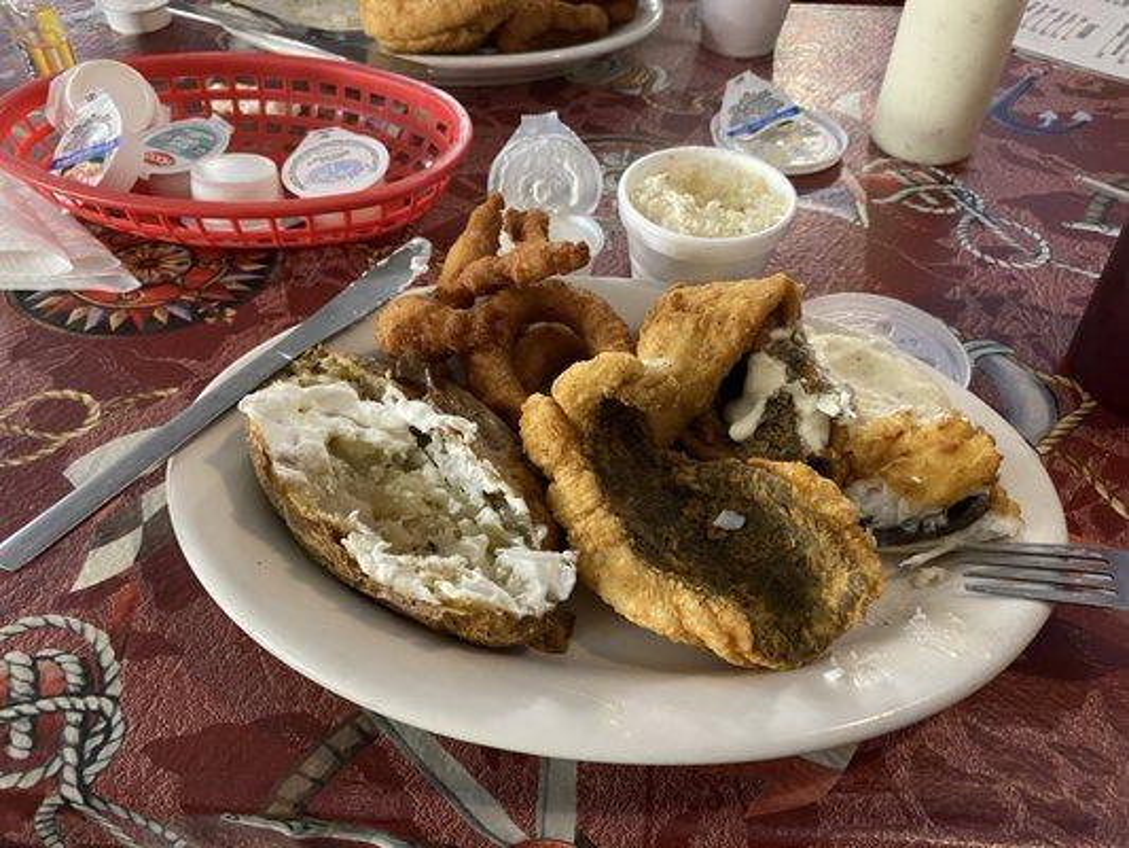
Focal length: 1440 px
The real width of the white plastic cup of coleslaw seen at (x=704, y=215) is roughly 2.9 inches.
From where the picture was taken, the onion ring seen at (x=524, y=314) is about 22.1 inches away.
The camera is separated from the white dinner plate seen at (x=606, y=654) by 18.6 inches.
